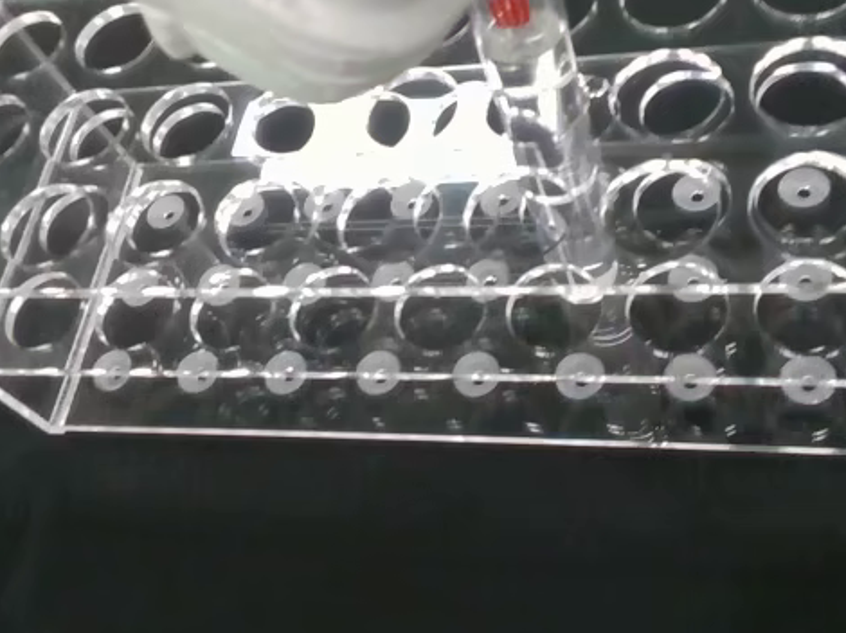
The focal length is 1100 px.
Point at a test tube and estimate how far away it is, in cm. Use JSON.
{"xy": [521, 27], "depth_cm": 17.6}
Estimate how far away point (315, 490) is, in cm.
24.8
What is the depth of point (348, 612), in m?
0.232
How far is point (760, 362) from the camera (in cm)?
23.0
